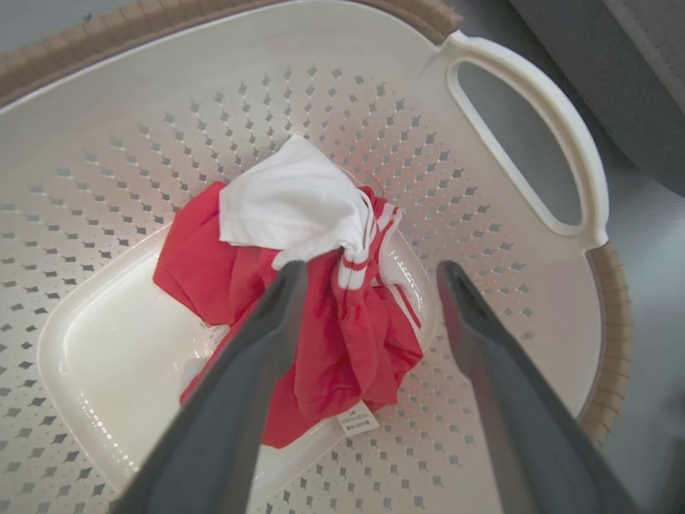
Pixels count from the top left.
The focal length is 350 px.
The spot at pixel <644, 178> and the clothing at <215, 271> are 42 centimetres apart.
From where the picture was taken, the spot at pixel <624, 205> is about 32 centimetres away.
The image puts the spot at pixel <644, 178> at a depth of 32 centimetres.
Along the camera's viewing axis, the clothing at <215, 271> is 22 centimetres out.
